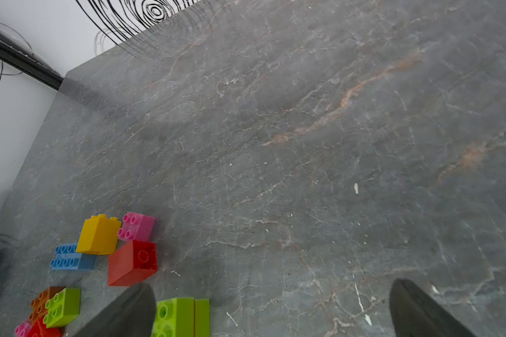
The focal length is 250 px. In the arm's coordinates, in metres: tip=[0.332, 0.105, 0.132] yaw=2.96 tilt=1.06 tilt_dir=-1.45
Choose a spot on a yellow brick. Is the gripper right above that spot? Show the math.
Yellow brick: pixel (98, 235)
Where the gripper would land: (350, 299)
Error right in the image ≈ -0.298 m
Error up in the image ≈ 0.064 m
Image right, in the arm's axes = (cos(yaw), sin(yaw)) = (cos(2.96), sin(2.96)) = (-0.984, 0.181)
Image up, in the arm's axes = (-sin(yaw), cos(yaw)) = (-0.181, -0.984)
Move = error right × image right + error up × image up = -0.298 × (-0.984, 0.181) + 0.064 × (-0.181, -0.984) = (0.282, -0.117) m
Goal = tip + move = (0.332, 0.105) + (0.282, -0.117) = (0.614, -0.012) m
Distance to move = √(0.282² + (-0.117)²) = 0.305 m
Lined up (within 0.02 m)? 0.305 ≥ 0.02, so no
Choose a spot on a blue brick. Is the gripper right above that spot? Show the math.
Blue brick: pixel (68, 259)
Where the gripper would land: (350, 299)
Error right in the image ≈ -0.357 m
Error up in the image ≈ 0.042 m
Image right, in the arm's axes = (cos(yaw), sin(yaw)) = (cos(2.96), sin(2.96)) = (-0.984, 0.181)
Image up, in the arm's axes = (-sin(yaw), cos(yaw)) = (-0.181, -0.984)
Move = error right × image right + error up × image up = -0.357 × (-0.984, 0.181) + 0.042 × (-0.181, -0.984) = (0.344, -0.106) m
Goal = tip + move = (0.332, 0.105) + (0.344, -0.106) = (0.676, -0.001) m
Distance to move = √(0.344² + (-0.106)²) = 0.360 m
Lined up (within 0.02 m)? 0.360 ≥ 0.02, so no
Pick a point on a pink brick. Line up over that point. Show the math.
Pink brick: pixel (136, 229)
Where the gripper would land: (350, 299)
Error right in the image ≈ -0.236 m
Error up in the image ≈ 0.066 m
Image right, in the arm's axes = (cos(yaw), sin(yaw)) = (cos(2.96), sin(2.96)) = (-0.984, 0.181)
Image up, in the arm's axes = (-sin(yaw), cos(yaw)) = (-0.181, -0.984)
Move = error right × image right + error up × image up = -0.236 × (-0.984, 0.181) + 0.066 × (-0.181, -0.984) = (0.220, -0.108) m
Goal = tip + move = (0.332, 0.105) + (0.220, -0.108) = (0.552, -0.003) m
Distance to move = √(0.220² + (-0.108)²) = 0.245 m
Lined up to begin with (within 0.02 m)? 0.245 ≥ 0.02, so no
